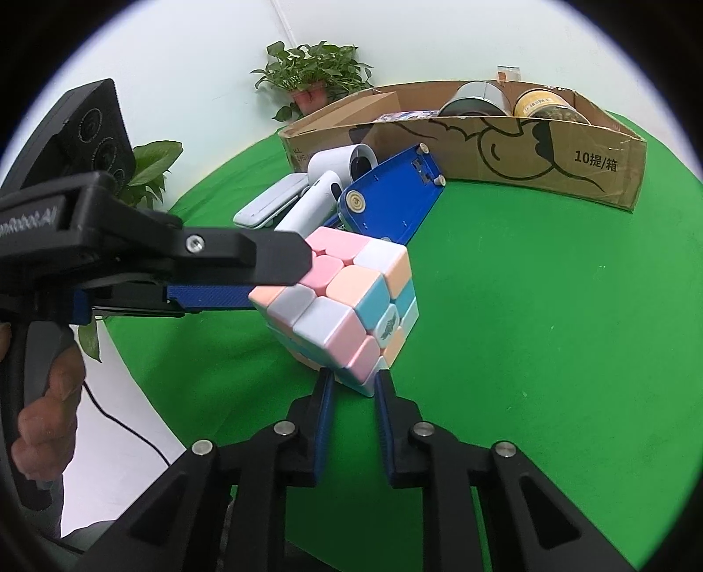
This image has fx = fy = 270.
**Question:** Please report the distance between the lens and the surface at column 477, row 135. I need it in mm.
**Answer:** Around 188 mm.

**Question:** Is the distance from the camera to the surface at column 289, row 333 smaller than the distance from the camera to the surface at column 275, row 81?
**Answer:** Yep.

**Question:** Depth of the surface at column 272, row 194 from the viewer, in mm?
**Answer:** Around 279 mm.

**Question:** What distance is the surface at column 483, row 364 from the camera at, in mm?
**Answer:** Around 126 mm.

